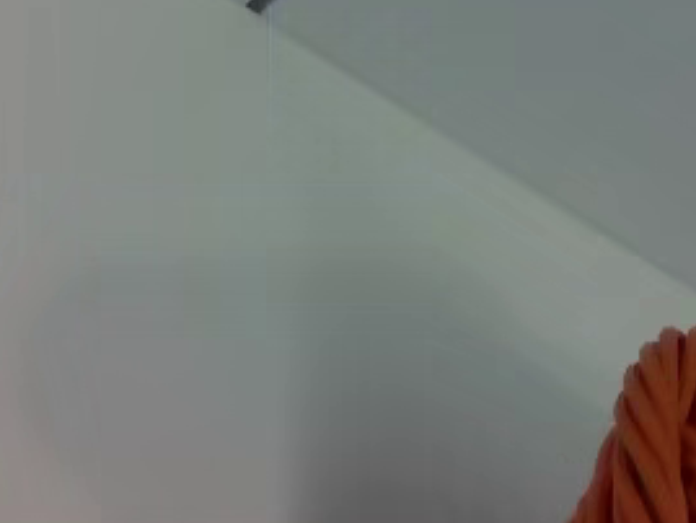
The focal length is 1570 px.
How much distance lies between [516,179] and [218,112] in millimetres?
115

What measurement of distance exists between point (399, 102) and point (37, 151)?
136 millimetres

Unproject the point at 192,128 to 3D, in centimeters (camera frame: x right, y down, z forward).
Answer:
(-3.6, -3.1, 36.4)

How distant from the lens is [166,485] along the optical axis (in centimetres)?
30.3

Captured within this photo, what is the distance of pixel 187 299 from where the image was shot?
0.33 meters

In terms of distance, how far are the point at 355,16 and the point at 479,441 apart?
11.4cm

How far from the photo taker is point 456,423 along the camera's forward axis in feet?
1.25

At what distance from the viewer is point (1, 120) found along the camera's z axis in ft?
1.05

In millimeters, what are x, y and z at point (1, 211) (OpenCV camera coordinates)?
(-66, -10, 307)

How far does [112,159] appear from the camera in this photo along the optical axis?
33.8 cm

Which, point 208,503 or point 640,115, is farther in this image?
point 640,115

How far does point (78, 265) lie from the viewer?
1.032 feet

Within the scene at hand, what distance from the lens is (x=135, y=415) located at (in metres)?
0.30

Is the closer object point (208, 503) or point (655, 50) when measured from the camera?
point (208, 503)

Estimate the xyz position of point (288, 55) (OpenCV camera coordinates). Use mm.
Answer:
(-16, -54, 410)

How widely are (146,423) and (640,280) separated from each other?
217 millimetres

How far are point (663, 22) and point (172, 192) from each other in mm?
143

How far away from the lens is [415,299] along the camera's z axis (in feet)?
1.30

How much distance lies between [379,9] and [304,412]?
11.9 centimetres

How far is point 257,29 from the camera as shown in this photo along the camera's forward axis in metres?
0.41
